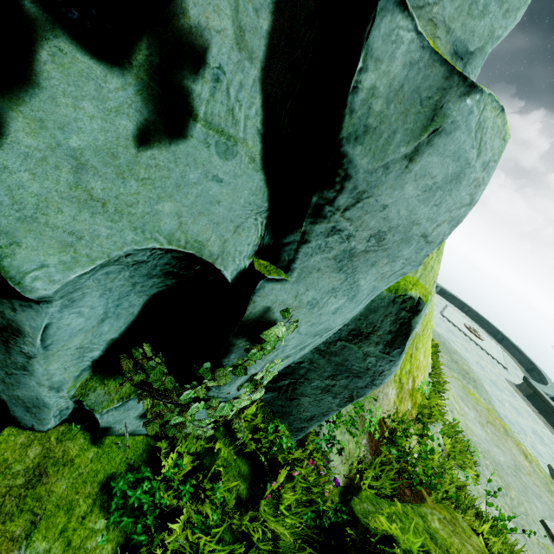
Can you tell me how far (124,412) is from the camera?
2756 millimetres

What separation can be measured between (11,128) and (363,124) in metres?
1.90

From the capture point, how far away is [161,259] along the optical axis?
6.53 ft

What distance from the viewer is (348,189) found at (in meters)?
1.96

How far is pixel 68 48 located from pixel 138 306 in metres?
1.80

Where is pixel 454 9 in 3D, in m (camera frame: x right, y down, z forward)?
(1.41, -2.12, 2.20)

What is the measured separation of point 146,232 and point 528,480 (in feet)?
43.2

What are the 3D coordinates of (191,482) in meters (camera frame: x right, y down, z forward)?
(-0.91, 2.20, 2.96)

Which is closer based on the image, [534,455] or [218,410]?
[218,410]

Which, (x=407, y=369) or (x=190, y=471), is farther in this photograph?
(x=407, y=369)

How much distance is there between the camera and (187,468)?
297 centimetres

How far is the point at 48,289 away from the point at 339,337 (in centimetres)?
296

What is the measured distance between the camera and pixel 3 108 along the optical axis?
4.16 feet

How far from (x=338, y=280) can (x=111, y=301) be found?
193 centimetres

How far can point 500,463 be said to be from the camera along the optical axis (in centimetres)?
864

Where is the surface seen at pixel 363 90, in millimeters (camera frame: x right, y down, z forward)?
(537, -1162, 1726)

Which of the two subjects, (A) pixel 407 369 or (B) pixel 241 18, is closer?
(B) pixel 241 18

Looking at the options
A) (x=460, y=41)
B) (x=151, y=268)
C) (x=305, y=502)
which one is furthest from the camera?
(x=305, y=502)

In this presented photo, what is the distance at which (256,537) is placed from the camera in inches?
111

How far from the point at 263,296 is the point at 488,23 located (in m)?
2.99

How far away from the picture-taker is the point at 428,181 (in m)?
2.11

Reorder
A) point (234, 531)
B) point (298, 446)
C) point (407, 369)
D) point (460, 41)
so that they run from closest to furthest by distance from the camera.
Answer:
1. point (460, 41)
2. point (234, 531)
3. point (298, 446)
4. point (407, 369)

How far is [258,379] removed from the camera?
2936 mm
